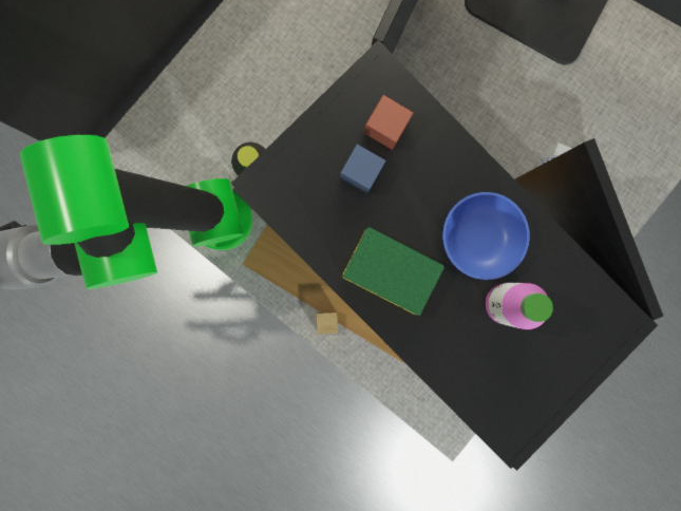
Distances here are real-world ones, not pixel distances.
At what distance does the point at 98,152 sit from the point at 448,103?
0.660 m

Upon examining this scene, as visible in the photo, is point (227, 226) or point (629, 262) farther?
point (227, 226)

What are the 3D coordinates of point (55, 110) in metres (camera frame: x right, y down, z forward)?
(-0.405, -0.206, 0.912)

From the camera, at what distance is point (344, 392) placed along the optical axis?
1.820m

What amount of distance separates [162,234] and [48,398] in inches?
22.13

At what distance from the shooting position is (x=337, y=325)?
1030mm

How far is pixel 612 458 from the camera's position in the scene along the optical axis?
183.4 cm

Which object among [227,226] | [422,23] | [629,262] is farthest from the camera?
[422,23]

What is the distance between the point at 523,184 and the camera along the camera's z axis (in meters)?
1.031

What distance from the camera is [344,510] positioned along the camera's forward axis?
180.7 cm

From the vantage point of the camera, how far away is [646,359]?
184.9 centimetres

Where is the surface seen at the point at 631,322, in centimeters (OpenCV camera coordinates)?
(35.9, 8.3, 76.9)

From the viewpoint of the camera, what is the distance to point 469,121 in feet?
3.556

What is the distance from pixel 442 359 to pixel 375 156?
10.09 inches

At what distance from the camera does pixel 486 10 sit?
3.550ft

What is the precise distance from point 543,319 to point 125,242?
0.446 meters

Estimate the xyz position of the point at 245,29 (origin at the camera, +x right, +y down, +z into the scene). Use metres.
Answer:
(-0.160, -0.383, 1.079)

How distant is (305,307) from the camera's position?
1063 millimetres

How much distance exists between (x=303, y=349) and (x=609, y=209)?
3.877 feet

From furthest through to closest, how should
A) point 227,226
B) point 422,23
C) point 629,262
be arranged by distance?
point 422,23
point 227,226
point 629,262

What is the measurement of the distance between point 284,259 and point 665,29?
2.547 ft
